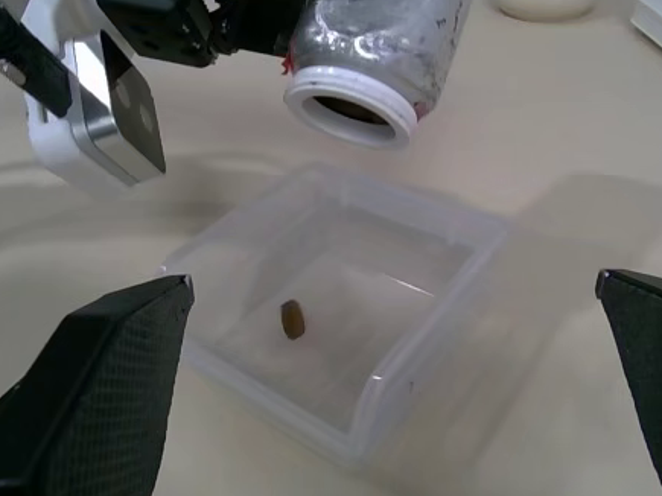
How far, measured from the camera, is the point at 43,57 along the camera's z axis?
164mm

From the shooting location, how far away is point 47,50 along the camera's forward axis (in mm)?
168

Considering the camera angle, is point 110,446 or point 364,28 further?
point 364,28

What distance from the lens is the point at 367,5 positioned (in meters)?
0.178

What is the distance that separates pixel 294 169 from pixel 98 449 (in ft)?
0.930

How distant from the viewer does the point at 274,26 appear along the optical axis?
220 mm

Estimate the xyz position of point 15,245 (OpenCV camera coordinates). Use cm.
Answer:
(-16.4, -0.1, 31.7)

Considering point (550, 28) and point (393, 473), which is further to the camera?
point (550, 28)

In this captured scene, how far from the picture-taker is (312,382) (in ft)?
0.748

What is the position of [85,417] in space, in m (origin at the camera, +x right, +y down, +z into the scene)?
(-0.026, 0.018, 0.064)

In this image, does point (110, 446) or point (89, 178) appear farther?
point (89, 178)

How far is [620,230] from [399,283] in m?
0.117

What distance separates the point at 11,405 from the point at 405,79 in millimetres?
144

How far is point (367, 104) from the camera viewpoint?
0.582 feet

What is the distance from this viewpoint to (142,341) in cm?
8.1

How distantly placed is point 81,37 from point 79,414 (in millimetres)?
155

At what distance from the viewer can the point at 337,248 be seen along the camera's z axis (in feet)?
0.949
